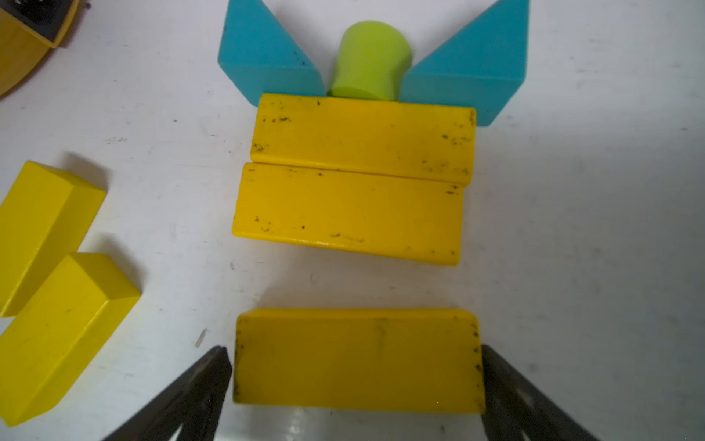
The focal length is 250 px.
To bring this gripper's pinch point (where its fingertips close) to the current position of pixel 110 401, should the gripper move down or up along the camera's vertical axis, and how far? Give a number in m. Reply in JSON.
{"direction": "down", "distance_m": 0.026}

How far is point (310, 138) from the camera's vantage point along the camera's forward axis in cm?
10.2

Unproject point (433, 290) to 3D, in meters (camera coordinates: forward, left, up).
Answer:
(0.103, -0.035, -0.028)

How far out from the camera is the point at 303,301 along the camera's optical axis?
108 mm

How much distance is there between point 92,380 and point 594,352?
0.213 metres

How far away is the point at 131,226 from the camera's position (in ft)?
0.397

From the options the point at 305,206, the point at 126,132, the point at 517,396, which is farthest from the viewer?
the point at 126,132

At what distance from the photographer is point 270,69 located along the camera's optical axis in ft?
0.310

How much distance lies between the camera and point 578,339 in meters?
0.096

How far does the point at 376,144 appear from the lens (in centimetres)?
9.9

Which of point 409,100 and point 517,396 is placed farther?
point 409,100

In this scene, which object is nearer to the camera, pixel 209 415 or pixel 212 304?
pixel 209 415

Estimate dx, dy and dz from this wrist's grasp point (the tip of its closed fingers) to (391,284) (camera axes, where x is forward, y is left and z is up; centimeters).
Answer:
(1.0, -1.7, 2.4)

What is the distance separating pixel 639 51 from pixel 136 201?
0.244 meters

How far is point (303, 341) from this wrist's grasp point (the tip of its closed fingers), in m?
0.020

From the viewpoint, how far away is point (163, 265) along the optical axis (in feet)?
0.383

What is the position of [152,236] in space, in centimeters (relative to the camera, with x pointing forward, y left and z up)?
(11.9, 9.5, -0.8)

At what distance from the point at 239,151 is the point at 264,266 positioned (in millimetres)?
54

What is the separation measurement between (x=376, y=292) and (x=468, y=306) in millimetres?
38

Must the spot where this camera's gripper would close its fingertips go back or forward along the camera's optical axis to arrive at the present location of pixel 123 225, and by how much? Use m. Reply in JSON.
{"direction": "forward", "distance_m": 0.026}

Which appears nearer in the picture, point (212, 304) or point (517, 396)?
point (517, 396)

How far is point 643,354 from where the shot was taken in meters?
0.093

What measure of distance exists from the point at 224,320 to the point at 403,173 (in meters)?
0.098

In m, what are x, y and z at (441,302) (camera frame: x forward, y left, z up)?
(0.102, -0.038, -0.032)

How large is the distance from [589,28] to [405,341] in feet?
0.508

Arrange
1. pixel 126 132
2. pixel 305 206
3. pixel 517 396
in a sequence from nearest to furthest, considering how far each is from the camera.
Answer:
pixel 517 396
pixel 305 206
pixel 126 132

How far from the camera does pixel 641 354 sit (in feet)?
0.305
